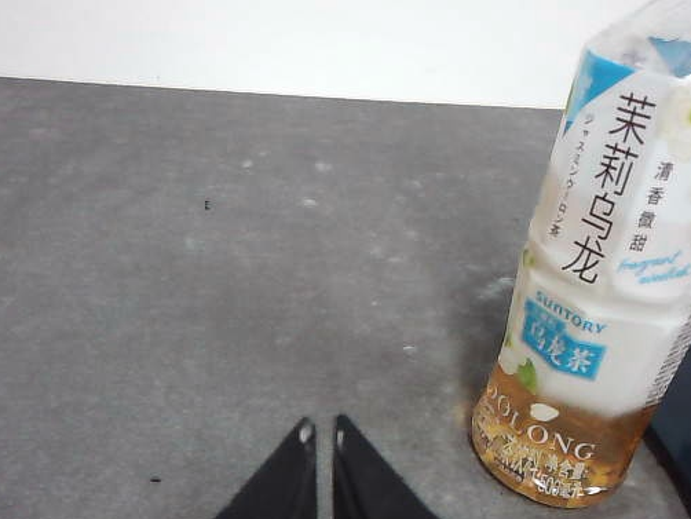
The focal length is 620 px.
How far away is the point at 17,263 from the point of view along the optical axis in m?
0.367

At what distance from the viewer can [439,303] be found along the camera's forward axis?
0.376 metres

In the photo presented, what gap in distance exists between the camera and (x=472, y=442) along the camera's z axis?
0.281 metres

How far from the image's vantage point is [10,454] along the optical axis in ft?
0.816

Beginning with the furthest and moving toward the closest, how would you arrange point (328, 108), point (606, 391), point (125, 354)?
1. point (328, 108)
2. point (125, 354)
3. point (606, 391)

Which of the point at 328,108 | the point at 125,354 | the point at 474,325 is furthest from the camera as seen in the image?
the point at 328,108

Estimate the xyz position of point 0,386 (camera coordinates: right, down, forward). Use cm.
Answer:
(-15.8, 5.8, 28.1)

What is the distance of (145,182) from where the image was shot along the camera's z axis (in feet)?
1.571

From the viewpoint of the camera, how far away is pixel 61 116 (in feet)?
1.914

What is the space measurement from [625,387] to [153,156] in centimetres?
41.8

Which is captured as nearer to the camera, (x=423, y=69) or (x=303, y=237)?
(x=303, y=237)

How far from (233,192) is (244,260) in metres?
0.102

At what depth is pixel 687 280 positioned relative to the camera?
7.81 inches

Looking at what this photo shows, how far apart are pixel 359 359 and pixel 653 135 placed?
0.185 m

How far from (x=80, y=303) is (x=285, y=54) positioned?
43.5 cm

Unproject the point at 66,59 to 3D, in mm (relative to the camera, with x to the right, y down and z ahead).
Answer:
(-296, -212, 668)

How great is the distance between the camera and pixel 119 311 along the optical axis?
0.337 meters

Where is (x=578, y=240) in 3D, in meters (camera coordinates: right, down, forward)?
(0.074, -0.006, 0.203)

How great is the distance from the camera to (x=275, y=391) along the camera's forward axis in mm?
296

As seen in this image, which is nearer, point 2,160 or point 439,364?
point 439,364

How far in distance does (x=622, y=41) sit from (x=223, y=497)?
0.209 metres

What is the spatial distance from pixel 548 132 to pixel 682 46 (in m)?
0.516
